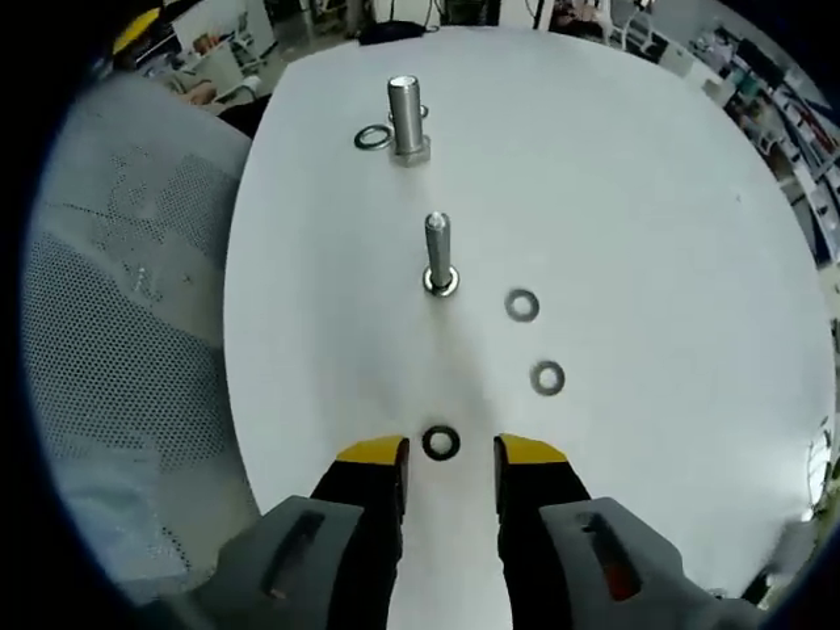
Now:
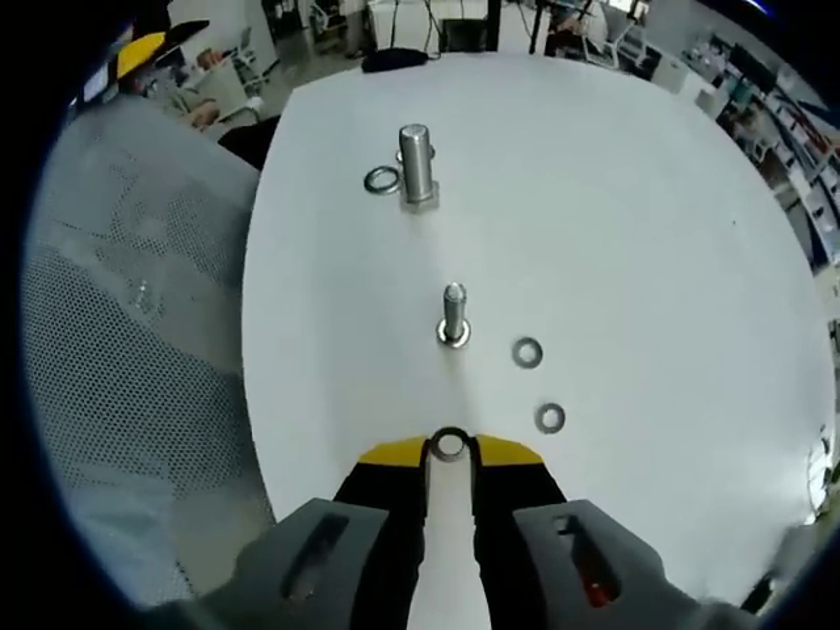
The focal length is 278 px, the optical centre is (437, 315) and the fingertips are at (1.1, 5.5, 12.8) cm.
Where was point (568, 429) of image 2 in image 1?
[568, 392]
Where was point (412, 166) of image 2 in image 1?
[402, 116]
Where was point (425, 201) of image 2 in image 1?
[416, 153]
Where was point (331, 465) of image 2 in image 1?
[315, 447]
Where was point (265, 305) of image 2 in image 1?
[250, 266]
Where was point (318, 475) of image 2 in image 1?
[302, 459]
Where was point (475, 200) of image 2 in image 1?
[468, 155]
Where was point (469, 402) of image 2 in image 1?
[458, 359]
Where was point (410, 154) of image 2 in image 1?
[399, 104]
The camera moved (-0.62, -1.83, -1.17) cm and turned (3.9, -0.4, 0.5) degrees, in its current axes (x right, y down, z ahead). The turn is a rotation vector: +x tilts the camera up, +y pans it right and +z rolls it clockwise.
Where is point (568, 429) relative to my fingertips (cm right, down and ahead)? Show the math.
Same point in image 1: (568, 392)
Lens distortion: too large to triangulate
Estimated depth ~ 14.9 cm
Right of the camera ~ 8.2 cm
Down from the camera ~ 7.2 cm
Offset = (right, down, depth) - fingertips = (8.2, 7.2, 14.9) - (1.1, 5.5, 12.8) = (7.1, 1.7, 2.1) cm
Is that point where the fingertips would close? no
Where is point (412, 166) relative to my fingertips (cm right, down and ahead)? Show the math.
Same point in image 1: (402, 116)
Lens distortion: too large to triangulate
Estimated depth ~ 16.4 cm
Right of the camera ~ -1.7 cm
Down from the camera ~ -9.8 cm
Offset = (right, down, depth) - fingertips = (-1.7, -9.8, 16.4) - (1.1, 5.5, 12.8) = (-2.8, -15.3, 3.6) cm
Is that point where the fingertips would close? no
